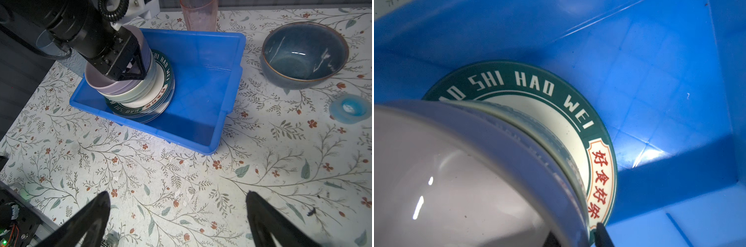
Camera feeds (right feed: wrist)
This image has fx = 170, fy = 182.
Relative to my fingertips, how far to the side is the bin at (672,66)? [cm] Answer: Estimate: 10.2 cm to the right.
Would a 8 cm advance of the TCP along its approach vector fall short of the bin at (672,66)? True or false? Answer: True
